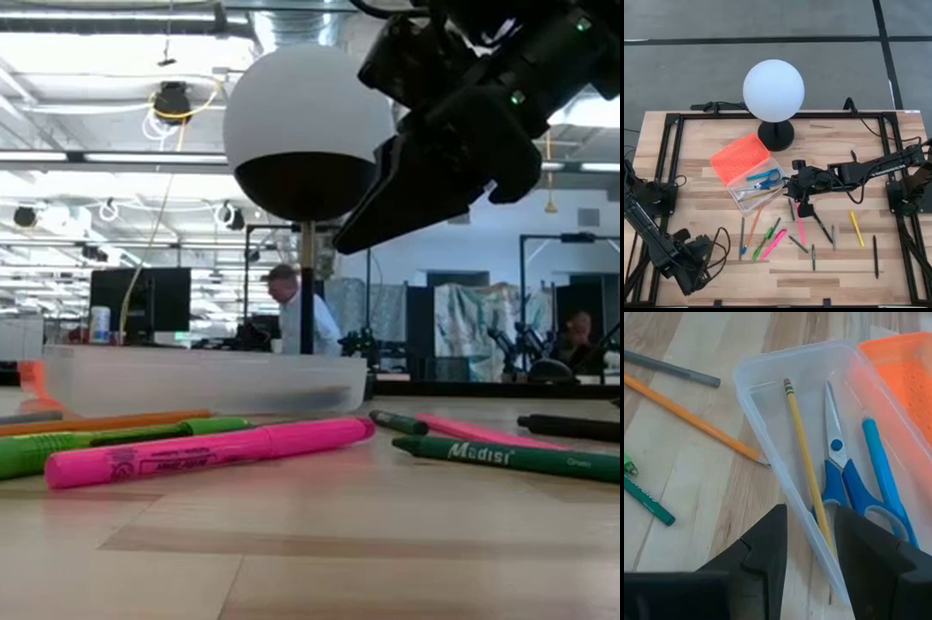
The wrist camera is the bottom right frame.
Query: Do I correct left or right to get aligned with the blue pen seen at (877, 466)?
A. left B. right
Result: B. right
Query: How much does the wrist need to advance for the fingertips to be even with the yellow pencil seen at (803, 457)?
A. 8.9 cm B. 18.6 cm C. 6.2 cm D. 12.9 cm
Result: D. 12.9 cm
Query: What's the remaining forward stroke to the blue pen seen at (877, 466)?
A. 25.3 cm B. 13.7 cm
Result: B. 13.7 cm
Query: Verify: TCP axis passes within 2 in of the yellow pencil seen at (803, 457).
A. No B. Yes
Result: B. Yes
